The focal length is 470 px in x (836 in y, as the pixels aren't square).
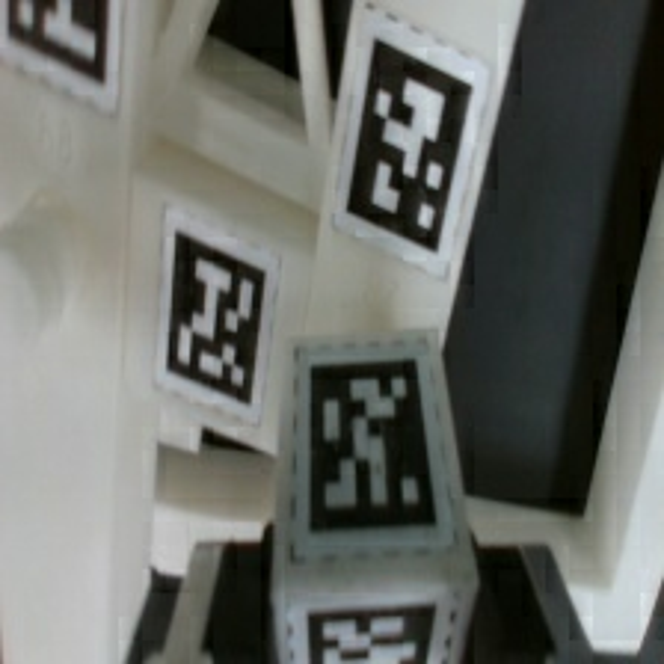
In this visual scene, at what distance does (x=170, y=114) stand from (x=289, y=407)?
0.052 metres

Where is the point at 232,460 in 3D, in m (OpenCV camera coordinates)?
(-0.050, 0.036, 0.224)

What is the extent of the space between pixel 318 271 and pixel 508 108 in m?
0.120

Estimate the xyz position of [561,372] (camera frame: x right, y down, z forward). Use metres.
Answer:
(0.101, 0.011, 0.211)

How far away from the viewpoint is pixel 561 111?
7.29 inches

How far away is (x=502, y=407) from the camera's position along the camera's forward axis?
8.56 inches

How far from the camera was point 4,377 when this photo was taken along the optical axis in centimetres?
10.9

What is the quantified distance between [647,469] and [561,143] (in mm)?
81

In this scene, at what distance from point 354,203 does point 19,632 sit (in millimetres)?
113

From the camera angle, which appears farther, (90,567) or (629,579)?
(629,579)

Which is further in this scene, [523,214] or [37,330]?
[523,214]

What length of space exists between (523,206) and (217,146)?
0.138 meters

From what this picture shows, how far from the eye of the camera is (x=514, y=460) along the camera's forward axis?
0.224 m

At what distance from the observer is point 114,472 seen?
0.114m

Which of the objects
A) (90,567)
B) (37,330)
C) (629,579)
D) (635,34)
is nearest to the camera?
(37,330)

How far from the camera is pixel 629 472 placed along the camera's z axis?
7.60 inches

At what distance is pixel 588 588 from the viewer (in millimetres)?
211

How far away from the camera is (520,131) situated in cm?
18.8

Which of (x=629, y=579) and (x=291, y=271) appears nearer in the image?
(x=291, y=271)

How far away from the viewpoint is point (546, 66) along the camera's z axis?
0.182 meters

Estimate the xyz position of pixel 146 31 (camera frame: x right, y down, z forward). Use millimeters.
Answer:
(-39, -34, 97)

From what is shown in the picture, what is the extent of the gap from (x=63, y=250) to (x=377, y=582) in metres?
0.076

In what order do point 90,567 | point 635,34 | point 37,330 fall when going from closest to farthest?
point 37,330 → point 90,567 → point 635,34
